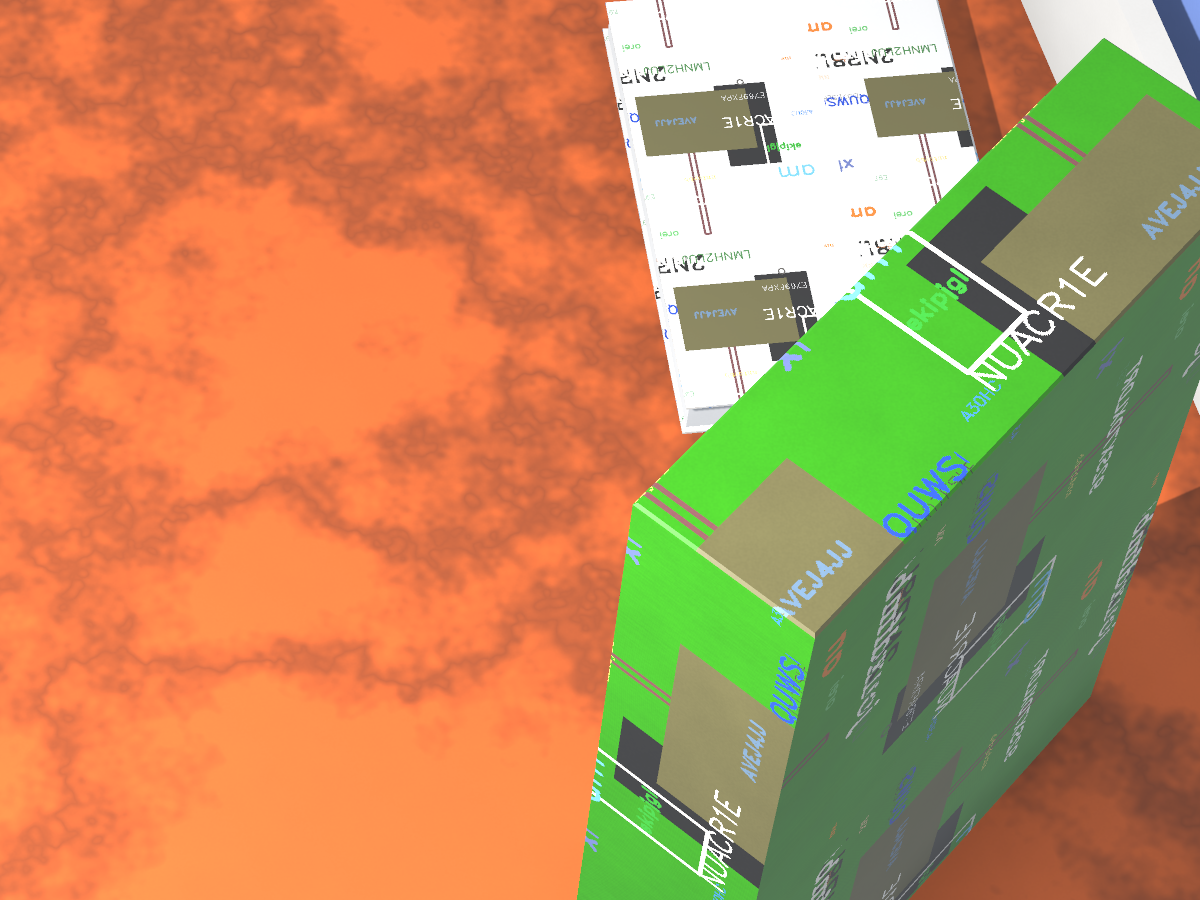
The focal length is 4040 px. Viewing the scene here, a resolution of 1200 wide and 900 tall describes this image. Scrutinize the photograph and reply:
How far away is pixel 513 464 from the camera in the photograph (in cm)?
132.3

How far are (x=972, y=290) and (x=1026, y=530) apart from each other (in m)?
0.09

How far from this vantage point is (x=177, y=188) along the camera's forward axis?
4.511 ft

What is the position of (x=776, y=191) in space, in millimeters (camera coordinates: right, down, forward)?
(60, -88, 1372)

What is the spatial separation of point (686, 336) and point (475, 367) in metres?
0.07

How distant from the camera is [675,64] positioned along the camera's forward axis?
1399mm

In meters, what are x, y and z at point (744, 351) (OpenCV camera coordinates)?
(0.048, -0.033, 1.335)

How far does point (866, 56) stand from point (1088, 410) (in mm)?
381

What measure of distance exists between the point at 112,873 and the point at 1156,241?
0.40 meters

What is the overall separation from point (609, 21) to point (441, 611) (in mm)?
239

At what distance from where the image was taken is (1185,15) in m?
1.37

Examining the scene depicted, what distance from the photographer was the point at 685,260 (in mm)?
1354

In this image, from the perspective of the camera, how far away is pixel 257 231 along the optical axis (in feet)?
4.49

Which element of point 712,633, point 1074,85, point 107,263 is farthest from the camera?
point 107,263

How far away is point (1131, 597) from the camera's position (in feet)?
4.30

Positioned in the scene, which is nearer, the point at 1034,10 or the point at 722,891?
the point at 722,891

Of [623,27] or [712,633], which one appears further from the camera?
[623,27]

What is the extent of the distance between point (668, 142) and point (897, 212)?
0.08m

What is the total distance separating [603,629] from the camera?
1291mm

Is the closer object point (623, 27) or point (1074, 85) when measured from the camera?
point (1074, 85)

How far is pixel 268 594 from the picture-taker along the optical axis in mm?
1290

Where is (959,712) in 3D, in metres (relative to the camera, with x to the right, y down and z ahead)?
(0.102, 0.074, 1.142)

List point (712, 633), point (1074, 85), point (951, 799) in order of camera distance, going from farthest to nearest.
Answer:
point (951, 799) → point (1074, 85) → point (712, 633)
